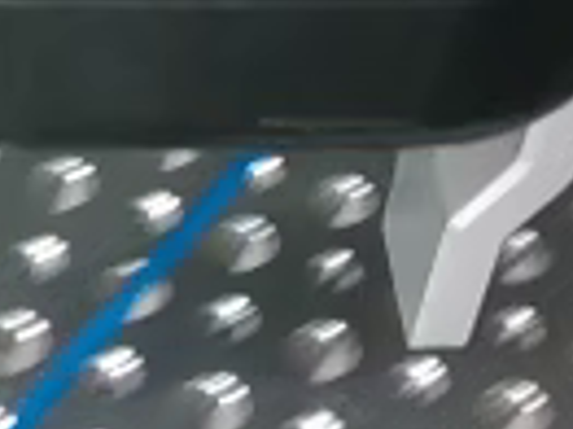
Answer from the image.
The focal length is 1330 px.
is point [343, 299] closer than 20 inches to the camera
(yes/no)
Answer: yes
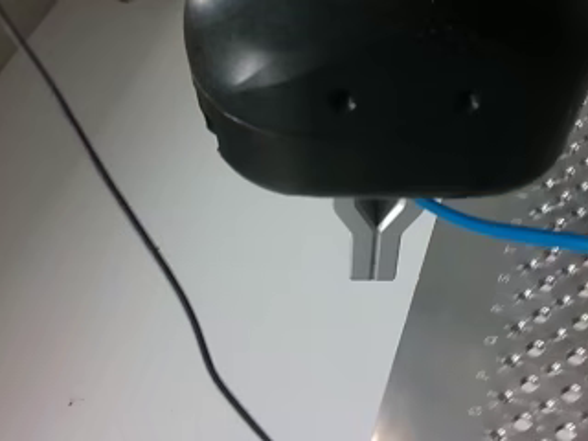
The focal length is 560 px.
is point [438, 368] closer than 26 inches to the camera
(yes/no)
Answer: yes
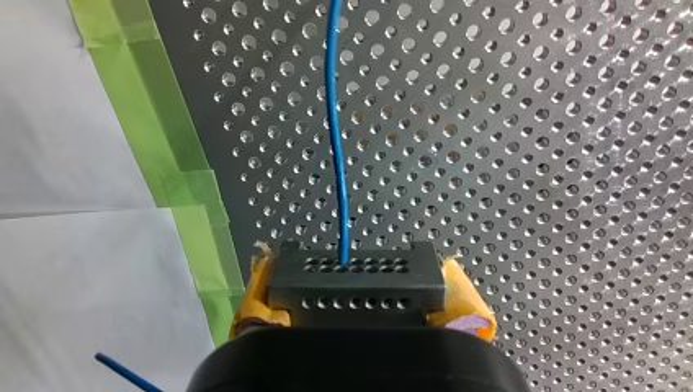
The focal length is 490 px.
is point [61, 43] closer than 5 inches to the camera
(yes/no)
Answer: no
